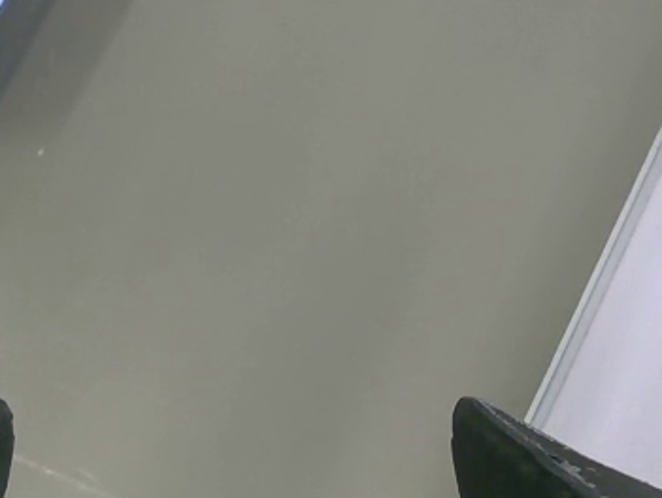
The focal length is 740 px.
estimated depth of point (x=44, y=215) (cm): 36.7
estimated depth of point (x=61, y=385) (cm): 37.0
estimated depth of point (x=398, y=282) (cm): 46.0
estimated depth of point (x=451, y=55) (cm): 47.5
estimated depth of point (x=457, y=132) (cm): 47.7
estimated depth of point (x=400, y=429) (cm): 46.2
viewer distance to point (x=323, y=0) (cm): 43.5
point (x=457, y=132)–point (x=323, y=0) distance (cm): 11.6
